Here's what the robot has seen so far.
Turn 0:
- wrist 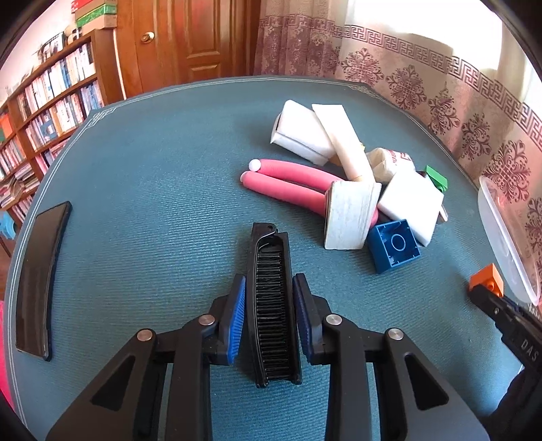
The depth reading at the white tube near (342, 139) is 17.3 centimetres.
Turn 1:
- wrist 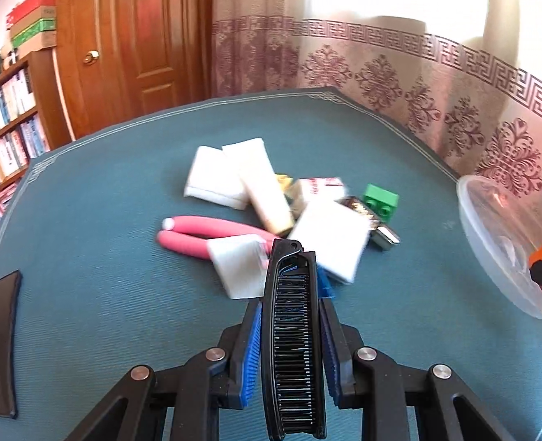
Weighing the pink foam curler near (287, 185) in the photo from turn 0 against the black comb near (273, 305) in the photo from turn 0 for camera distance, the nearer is the black comb.
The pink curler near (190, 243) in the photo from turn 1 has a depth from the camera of 19.9 centimetres.
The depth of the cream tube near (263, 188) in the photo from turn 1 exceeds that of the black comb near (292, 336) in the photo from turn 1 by 12.4 centimetres.
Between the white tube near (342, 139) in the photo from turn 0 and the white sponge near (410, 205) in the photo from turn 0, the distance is 8.6 centimetres.
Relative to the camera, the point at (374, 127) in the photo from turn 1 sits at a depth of 40.7 centimetres.
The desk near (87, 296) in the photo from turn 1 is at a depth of 17.3 centimetres.
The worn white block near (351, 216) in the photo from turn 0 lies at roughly 12.3 centimetres from the camera.
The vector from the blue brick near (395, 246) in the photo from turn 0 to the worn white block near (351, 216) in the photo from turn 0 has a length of 4.5 centimetres.
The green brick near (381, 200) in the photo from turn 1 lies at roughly 21.4 centimetres from the camera.
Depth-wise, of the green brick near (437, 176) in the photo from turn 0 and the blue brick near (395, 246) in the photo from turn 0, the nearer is the blue brick.
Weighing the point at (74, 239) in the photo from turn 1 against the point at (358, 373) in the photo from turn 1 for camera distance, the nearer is the point at (358, 373) in the photo from turn 1.
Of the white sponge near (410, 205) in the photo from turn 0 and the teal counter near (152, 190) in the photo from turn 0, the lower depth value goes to the white sponge.
